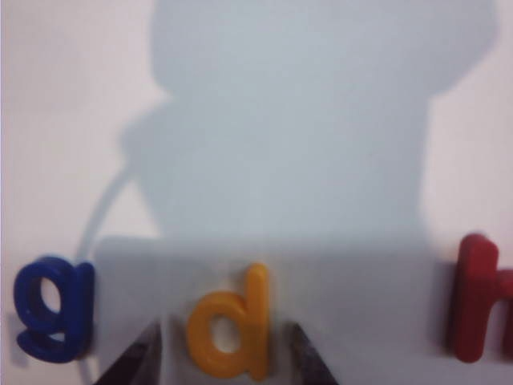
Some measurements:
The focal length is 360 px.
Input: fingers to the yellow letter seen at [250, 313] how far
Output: Approximately 10 millimetres
